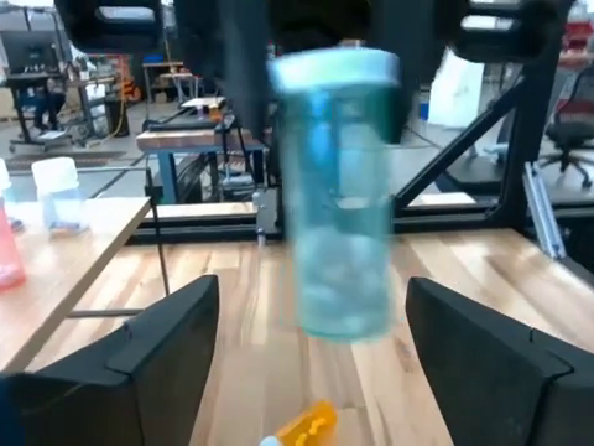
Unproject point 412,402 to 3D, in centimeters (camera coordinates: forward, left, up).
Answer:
(35.3, -10.1, -15.7)

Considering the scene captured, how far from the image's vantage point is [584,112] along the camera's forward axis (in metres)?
3.438

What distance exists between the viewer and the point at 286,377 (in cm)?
38.3

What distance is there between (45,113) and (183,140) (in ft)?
14.411

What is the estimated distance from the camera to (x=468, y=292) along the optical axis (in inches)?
20.04

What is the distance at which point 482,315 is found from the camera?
82mm

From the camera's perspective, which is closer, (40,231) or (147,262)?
(40,231)

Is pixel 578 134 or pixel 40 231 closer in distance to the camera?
pixel 40 231

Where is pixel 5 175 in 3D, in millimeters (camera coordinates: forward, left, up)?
(340, 255, 42)

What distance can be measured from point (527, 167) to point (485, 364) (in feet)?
2.166

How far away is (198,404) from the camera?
8.7 cm

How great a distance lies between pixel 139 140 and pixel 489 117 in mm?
1409

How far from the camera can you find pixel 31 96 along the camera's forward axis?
485.7 cm

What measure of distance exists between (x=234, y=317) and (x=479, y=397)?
418 mm

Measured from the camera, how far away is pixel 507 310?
18.66 inches

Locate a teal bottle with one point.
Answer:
(340, 197)

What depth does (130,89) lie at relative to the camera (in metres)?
5.267

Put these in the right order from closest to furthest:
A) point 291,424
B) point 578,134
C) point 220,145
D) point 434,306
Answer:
point 434,306 → point 291,424 → point 220,145 → point 578,134
